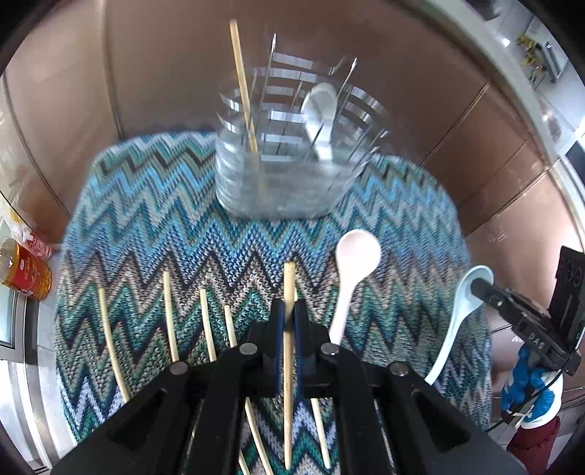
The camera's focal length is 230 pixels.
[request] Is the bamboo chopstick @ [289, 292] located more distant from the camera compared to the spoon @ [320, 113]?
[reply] no
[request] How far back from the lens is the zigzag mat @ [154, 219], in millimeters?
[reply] I'd estimate 205 mm.
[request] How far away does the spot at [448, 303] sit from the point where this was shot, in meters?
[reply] That's 0.253 m.
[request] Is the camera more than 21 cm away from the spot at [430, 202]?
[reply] yes
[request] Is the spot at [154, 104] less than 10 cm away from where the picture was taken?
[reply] no
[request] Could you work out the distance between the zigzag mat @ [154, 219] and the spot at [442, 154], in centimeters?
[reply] approx 51.6 cm
